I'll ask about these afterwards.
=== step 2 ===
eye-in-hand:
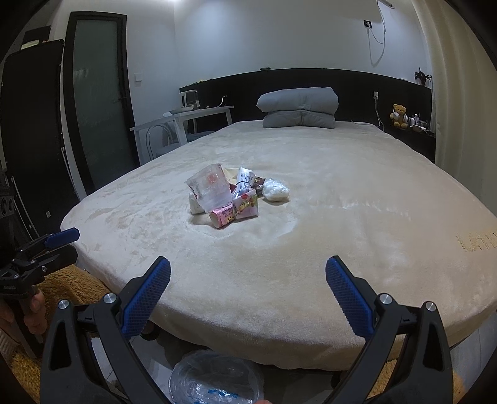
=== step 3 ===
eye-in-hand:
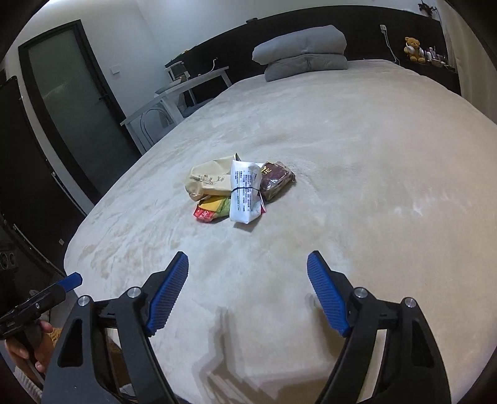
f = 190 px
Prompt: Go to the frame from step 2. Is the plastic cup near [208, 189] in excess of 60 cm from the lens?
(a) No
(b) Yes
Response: (a)

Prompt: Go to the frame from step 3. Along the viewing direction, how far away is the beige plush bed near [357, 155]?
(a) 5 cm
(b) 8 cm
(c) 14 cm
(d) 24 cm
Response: (d)

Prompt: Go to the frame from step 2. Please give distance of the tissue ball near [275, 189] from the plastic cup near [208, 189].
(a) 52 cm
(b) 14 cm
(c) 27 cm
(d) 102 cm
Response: (b)

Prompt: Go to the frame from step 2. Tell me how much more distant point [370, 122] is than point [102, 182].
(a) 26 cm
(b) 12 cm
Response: (a)

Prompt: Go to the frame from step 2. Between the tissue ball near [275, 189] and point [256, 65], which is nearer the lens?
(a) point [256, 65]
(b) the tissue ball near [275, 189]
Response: (b)

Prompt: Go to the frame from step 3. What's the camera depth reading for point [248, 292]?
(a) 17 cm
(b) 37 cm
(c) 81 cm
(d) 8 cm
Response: (a)

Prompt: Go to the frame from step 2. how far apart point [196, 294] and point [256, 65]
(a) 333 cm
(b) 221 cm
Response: (b)

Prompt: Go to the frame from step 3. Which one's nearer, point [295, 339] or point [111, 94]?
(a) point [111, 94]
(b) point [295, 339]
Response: (b)

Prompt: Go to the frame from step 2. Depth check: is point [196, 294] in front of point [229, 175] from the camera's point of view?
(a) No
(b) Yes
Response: (b)

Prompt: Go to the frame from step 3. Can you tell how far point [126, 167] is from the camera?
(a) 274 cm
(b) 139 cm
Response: (b)

